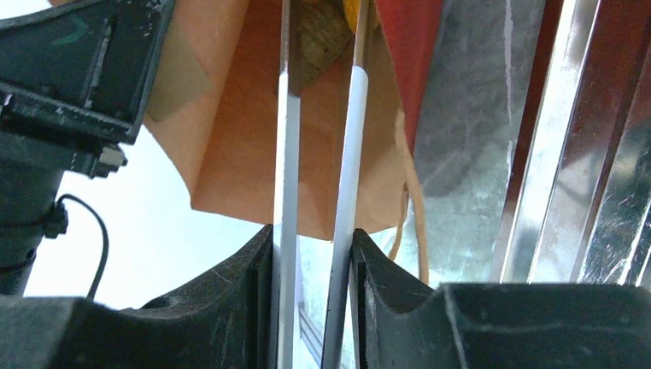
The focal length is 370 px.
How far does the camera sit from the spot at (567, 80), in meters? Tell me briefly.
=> The depth of the spot at (567, 80) is 0.175 m.
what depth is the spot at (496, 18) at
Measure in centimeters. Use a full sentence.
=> In this image, the depth of the spot at (496, 18) is roughly 21.4 cm.
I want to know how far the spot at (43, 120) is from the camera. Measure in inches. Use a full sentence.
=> The z-distance from the camera to the spot at (43, 120) is 6.2 in.
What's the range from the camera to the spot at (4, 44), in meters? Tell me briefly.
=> The spot at (4, 44) is at a depth of 0.153 m.
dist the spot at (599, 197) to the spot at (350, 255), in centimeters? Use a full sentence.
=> In the real scene, the spot at (599, 197) and the spot at (350, 255) are separated by 12.5 cm, point to point.
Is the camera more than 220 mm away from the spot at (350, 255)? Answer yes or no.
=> no
